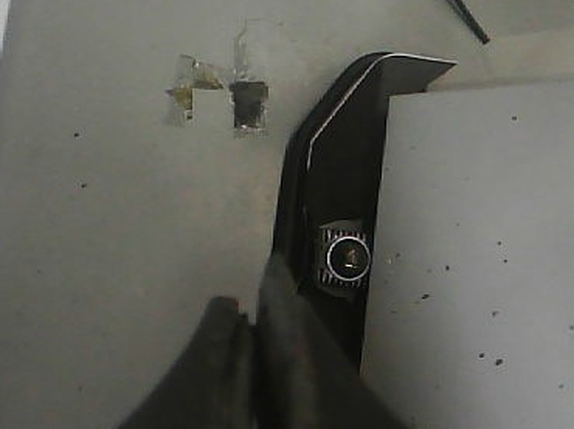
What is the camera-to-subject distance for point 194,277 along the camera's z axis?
1.003 m

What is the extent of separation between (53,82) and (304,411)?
96.9 cm

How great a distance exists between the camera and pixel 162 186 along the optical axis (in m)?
1.001

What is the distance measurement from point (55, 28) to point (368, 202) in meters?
0.473

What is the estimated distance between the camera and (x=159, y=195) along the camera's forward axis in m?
0.999

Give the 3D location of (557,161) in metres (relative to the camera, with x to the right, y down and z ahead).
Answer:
(0.211, -0.042, 0.604)

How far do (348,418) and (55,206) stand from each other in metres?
0.942

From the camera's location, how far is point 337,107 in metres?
0.959

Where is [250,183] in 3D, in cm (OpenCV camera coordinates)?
(-4.9, -4.2, 102.4)

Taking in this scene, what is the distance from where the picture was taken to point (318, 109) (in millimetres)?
1010

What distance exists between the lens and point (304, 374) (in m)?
0.096

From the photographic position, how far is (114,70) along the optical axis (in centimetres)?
99.8

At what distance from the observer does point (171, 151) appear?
1.006 m

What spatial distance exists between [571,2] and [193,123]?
1.886 feet

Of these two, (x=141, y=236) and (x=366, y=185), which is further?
(x=141, y=236)

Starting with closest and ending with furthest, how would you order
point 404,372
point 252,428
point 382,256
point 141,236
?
point 252,428, point 404,372, point 382,256, point 141,236

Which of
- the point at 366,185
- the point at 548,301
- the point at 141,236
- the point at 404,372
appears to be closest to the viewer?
the point at 548,301

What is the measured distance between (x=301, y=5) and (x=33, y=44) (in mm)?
366

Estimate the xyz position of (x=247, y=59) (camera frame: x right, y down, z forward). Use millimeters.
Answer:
(-54, -213, 1031)

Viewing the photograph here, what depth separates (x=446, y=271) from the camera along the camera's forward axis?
71.8 centimetres

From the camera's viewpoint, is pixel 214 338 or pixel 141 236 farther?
pixel 141 236

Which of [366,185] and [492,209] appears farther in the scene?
[366,185]

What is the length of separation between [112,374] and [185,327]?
0.108 m
